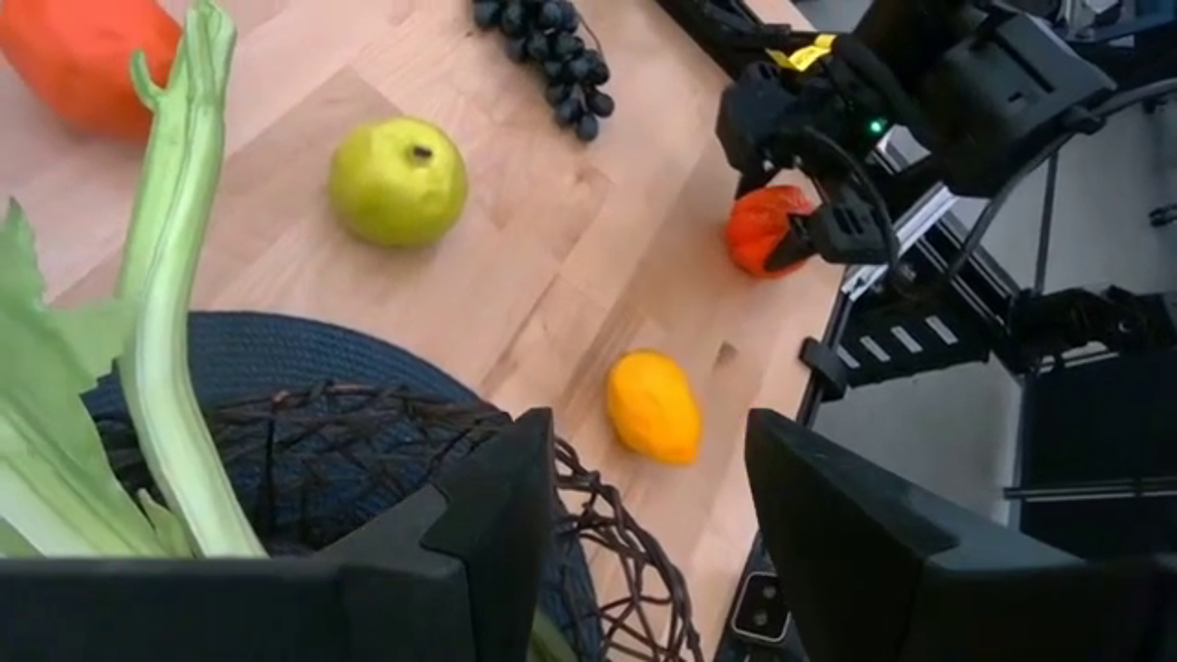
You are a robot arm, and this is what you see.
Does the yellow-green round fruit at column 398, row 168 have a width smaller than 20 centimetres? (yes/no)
Yes
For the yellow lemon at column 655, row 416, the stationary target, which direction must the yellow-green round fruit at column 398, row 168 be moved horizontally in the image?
Right
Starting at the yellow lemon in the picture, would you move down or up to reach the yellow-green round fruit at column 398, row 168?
Up
